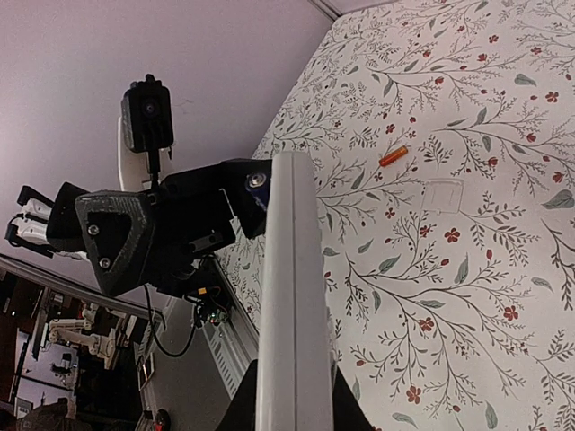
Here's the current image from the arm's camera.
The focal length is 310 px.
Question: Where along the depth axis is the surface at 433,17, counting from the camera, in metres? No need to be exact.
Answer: Estimated at 0.42m.

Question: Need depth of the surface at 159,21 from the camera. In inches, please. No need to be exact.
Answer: The depth is 23in.

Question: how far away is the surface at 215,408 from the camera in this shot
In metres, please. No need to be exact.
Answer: 0.48m.

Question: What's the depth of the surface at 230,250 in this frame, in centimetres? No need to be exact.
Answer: Somewhere near 66cm.

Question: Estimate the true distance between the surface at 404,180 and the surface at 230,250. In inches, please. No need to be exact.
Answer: Roughly 16in.

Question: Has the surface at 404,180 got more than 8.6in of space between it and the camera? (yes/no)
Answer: yes

